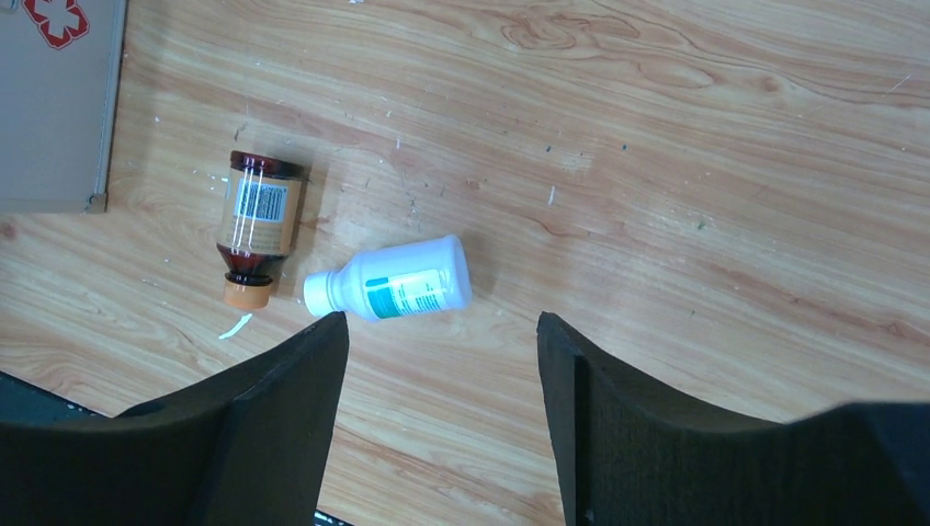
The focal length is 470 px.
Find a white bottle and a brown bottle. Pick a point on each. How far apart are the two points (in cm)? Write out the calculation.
White bottle: pixel (396, 285), depth ~ 27.3 cm
Brown bottle: pixel (258, 225), depth ~ 28.9 cm
Difference across the image ~ 9.5 cm
Depth difference = 28.9 - 27.3 = 1.6 cm
Total distance = sqrt(difference across the image**2 + depth difference**2) = sqrt(9.5**2 + 1.6**2) = 9.6 cm
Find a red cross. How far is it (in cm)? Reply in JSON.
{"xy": [46, 31], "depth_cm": 28.7}
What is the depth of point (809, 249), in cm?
27.6
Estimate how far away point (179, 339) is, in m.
0.35
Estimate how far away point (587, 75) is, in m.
0.29
